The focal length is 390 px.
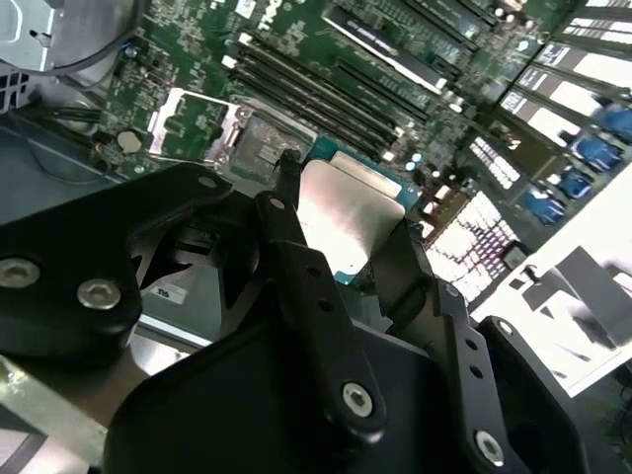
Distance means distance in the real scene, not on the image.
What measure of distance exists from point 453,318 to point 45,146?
382 millimetres

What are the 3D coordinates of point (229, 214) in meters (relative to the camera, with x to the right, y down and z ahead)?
(-0.022, -0.005, 0.104)

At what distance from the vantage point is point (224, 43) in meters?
0.305

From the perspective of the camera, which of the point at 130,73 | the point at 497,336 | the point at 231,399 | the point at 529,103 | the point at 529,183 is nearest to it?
the point at 231,399

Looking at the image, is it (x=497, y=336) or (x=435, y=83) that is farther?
(x=435, y=83)

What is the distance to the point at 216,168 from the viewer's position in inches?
13.94

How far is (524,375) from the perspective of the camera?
0.313 ft

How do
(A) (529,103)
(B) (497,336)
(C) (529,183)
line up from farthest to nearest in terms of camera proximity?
(A) (529,103)
(C) (529,183)
(B) (497,336)

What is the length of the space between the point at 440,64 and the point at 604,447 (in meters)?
0.293

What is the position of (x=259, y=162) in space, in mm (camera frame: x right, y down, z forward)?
(-50, -66, 354)

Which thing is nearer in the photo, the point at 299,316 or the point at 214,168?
the point at 299,316

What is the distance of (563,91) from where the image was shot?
0.260 m

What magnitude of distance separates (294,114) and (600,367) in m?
0.527

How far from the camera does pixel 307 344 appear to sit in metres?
0.068

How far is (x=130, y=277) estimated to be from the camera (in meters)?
0.069

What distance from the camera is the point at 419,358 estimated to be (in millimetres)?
87

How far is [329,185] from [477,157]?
0.726 feet

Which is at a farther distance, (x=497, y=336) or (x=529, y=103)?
(x=529, y=103)

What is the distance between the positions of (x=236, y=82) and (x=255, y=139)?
49 mm

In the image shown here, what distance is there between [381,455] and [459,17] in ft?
1.057

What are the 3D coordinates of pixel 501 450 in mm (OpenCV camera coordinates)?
(32, 37, 66)

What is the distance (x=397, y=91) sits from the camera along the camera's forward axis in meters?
0.321

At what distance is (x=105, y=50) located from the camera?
0.271m
